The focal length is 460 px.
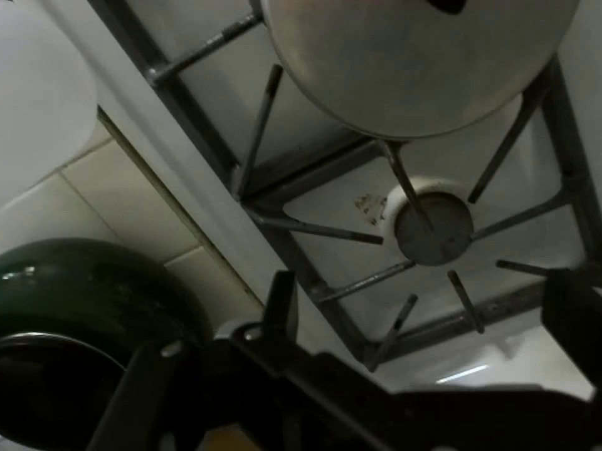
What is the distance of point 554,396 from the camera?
90mm

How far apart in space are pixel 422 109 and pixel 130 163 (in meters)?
0.25

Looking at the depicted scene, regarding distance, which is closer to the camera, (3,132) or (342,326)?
(3,132)

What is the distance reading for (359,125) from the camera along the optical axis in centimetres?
24.3

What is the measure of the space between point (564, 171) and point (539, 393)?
0.32 metres

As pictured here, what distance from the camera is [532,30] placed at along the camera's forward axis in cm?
21.7

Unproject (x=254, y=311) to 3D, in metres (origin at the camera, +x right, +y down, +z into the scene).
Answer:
(-0.044, 0.084, 0.452)

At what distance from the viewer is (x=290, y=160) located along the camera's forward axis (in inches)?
14.76

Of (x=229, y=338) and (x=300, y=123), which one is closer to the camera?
(x=229, y=338)

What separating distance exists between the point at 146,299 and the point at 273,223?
0.12 m

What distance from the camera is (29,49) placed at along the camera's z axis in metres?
0.34

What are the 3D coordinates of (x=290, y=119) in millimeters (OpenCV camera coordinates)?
(-8, -83, 361)

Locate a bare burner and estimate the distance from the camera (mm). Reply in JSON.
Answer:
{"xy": [439, 227], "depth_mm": 378}

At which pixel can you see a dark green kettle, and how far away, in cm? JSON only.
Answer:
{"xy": [78, 282], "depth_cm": 37.5}

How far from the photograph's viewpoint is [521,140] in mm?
348

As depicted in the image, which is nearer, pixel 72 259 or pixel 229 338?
pixel 229 338

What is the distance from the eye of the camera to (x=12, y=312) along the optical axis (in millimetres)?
358

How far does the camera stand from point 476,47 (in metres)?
0.22

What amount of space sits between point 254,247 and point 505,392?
33.2 cm
